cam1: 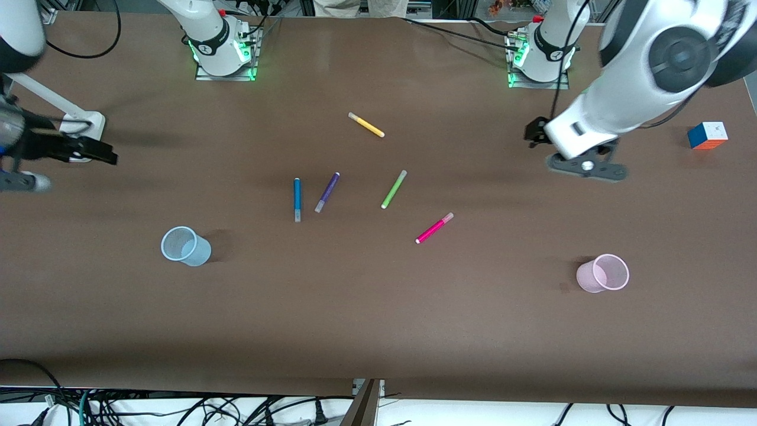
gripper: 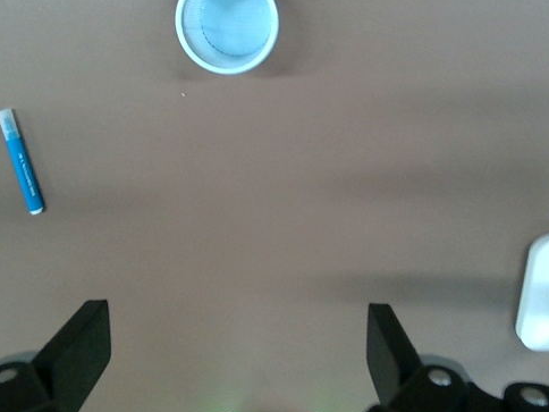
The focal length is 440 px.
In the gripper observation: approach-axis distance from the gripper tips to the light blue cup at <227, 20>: 0.328 metres.
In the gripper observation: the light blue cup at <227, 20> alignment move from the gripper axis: Left by 0.035 metres / up by 0.165 metres.
